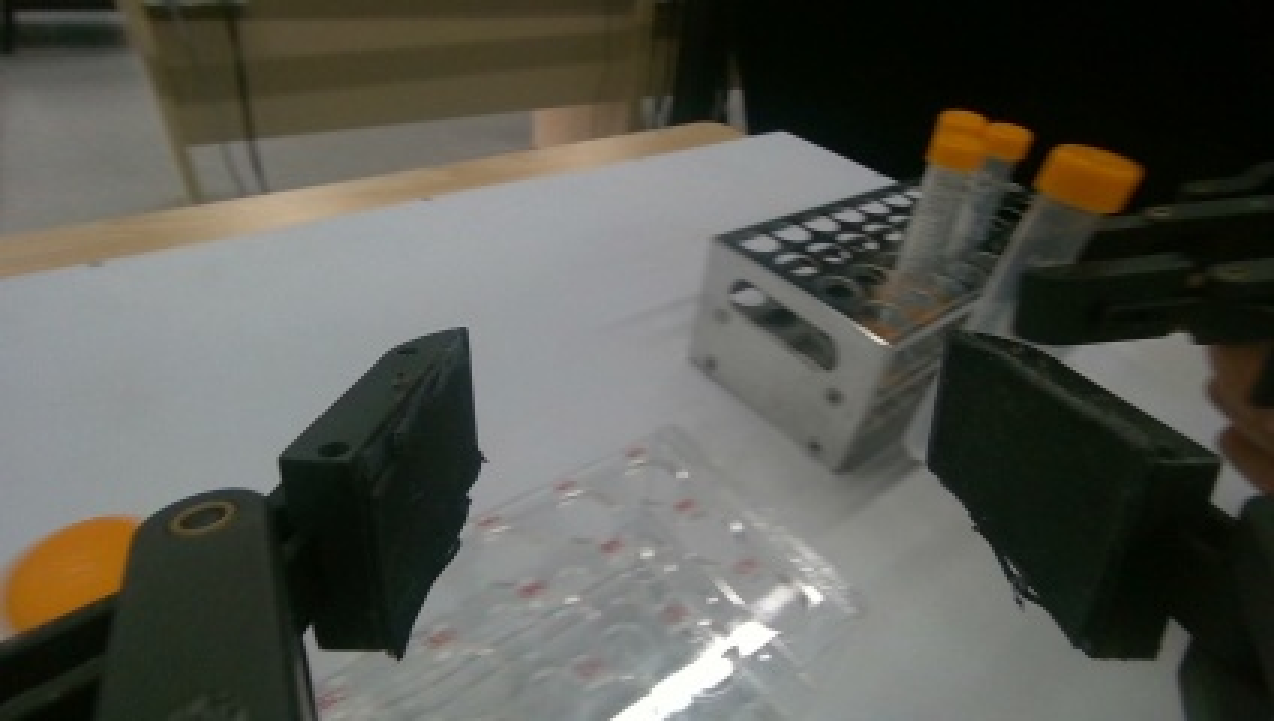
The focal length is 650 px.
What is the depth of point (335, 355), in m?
0.326
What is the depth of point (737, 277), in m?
0.303
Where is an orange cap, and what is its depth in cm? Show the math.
Pixel: (1089, 178)
Edge pixels: (1078, 205), (1098, 151)
Size in the image = √((1098 − 1078)² + (205 − 151)²) = 58 px
Actual size ≈ 1.5 cm
Depth = focal length × actual size / size in the image = 650 × 1.5 / 58 = 16.8 cm
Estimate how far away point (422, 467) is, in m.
0.079
